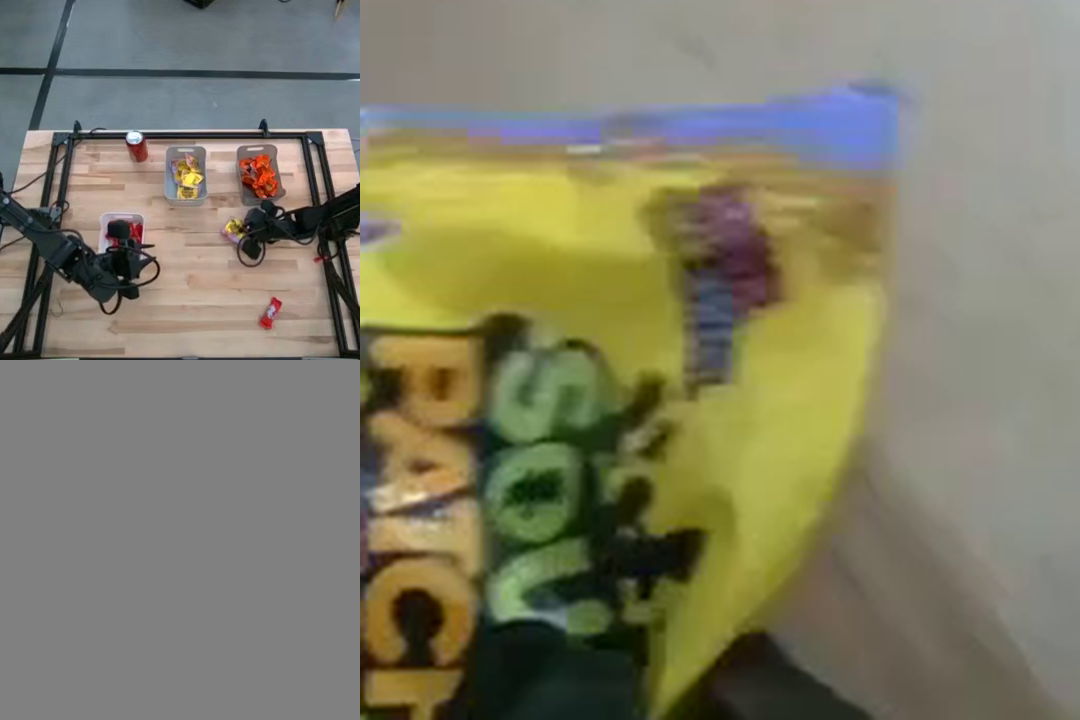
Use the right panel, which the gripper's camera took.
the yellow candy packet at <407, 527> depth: 8.2 cm
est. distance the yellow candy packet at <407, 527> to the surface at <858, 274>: 3.3 cm
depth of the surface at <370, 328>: 8.4 cm
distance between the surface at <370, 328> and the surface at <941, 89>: 4.6 cm
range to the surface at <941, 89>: 10.4 cm
